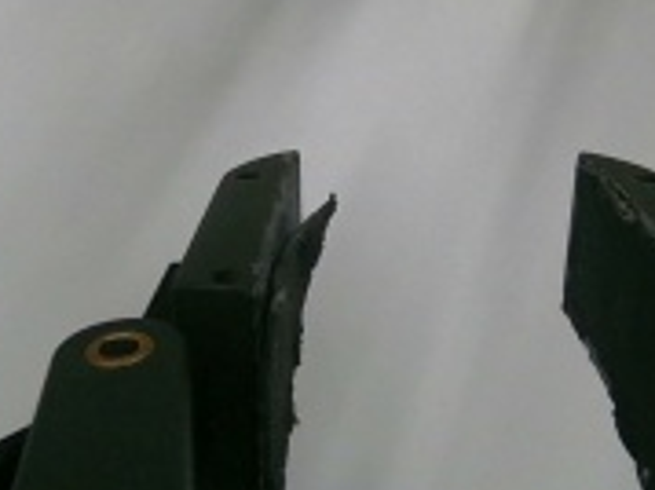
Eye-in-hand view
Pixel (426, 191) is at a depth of 21.5 cm.
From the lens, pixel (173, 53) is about 23.0 cm away.
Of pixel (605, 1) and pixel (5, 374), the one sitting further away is pixel (605, 1).
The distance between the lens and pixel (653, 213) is 8.3 cm.
